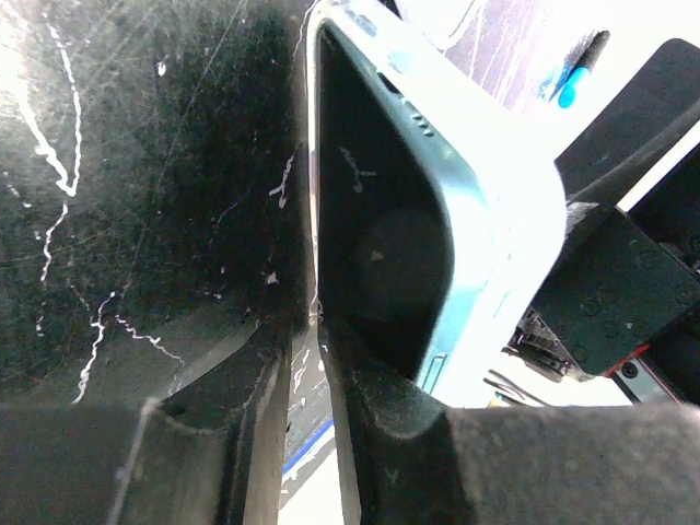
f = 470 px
What is the distance between the camera and pixel (376, 419) (cm)? Answer: 6.7
Next: pixel (445, 174) or pixel (168, 386), which is closer to the camera? Answer: pixel (445, 174)
Please tell me the depth of pixel (363, 32) as seen from the camera. (in cm) Answer: 9.3
Is pixel (74, 242) more distant from the camera than 20 centimetres? (yes/no) Answer: no
If you measured from the camera, would pixel (151, 96) or pixel (331, 41) be closer? Answer: pixel (151, 96)
Pixel (376, 419) and pixel (151, 96): distance (cm)? Answer: 6.6
